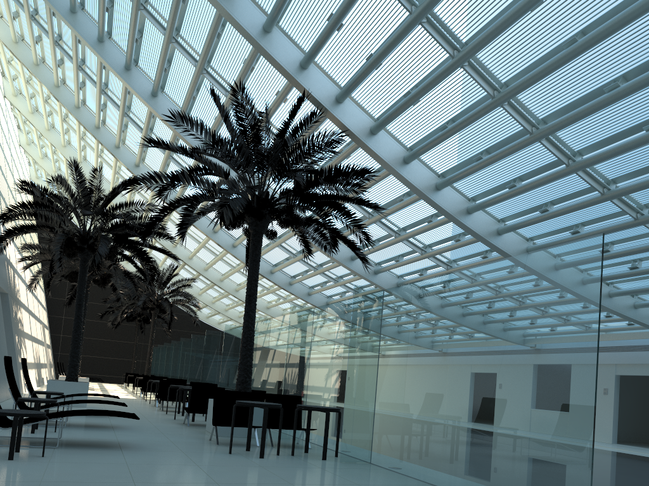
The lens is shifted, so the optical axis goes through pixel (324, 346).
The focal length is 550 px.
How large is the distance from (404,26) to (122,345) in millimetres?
33958

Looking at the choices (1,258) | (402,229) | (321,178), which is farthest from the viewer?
(1,258)

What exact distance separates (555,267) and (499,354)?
1098 mm

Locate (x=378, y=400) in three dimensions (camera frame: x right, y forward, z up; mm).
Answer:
(809, 8248, -816)

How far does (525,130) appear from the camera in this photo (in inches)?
379

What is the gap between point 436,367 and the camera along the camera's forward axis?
696cm

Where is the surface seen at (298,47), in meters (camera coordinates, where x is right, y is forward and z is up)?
(-0.54, 11.25, 6.09)

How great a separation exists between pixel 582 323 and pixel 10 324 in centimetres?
1792

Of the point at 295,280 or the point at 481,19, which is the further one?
the point at 481,19

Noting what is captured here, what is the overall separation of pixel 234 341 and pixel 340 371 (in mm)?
7233

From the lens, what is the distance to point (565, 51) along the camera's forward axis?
7.93m

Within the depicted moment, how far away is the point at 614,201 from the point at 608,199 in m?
0.22

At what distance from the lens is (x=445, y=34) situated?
8.89 metres

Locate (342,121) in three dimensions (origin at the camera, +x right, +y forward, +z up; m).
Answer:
(0.37, 11.45, 4.65)

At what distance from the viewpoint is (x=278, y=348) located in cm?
1291

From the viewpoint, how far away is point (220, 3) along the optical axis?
10523mm

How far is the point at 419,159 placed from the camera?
12294mm

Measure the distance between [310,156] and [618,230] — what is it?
6303 mm

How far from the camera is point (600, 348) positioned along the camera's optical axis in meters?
18.8

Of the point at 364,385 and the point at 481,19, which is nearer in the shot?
the point at 364,385

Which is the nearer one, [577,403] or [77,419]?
[577,403]

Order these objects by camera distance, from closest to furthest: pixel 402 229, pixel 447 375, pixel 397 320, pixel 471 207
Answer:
pixel 447 375
pixel 397 320
pixel 471 207
pixel 402 229

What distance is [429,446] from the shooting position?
22.7ft
